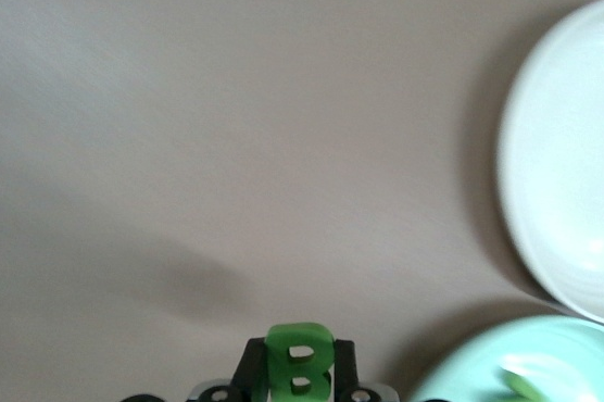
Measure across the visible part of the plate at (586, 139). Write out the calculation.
True size: about 18.5 cm
Opposite edges: (583, 8), (583, 314)
Apparent size = 314 - 8 = 306 px
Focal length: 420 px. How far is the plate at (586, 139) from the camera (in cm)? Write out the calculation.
Distance = focal length * true size / apparent size = 420 * 18.5 / 306 = 25.4 cm
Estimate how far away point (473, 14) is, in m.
0.244
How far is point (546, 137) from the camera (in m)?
0.251
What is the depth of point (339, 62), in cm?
22.9
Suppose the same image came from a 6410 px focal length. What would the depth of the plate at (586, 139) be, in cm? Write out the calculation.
Distance = focal length * true size / apparent size = 6410 * 18.5 / 306 = 387.5 cm
